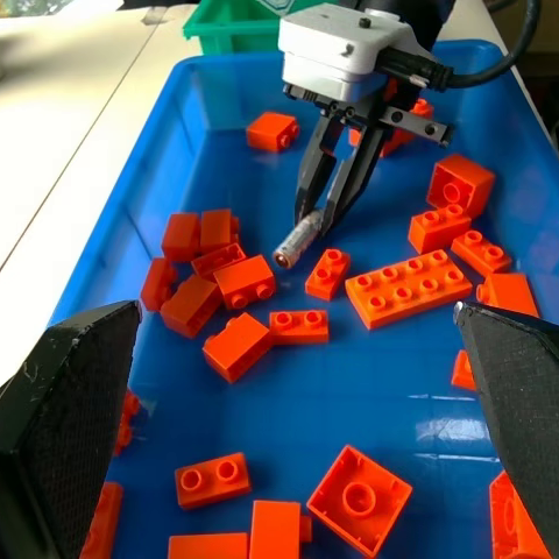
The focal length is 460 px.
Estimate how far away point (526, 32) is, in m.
0.206
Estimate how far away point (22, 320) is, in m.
0.265
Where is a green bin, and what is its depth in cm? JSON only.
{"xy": [227, 26], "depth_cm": 34.4}
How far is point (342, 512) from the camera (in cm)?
17.2
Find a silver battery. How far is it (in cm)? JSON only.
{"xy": [287, 255], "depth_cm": 25.4}
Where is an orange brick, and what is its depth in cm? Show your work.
Pixel: (217, 480)
Opposite edges: (177, 491), (247, 471)
Apparent size = √((247 − 177)² + (491 − 471)²) = 73 px
Actual size ≈ 2.9 cm
Distance from the camera = focal length × actual size / apparent size = 460 × 2.9 / 73 = 18.3 cm
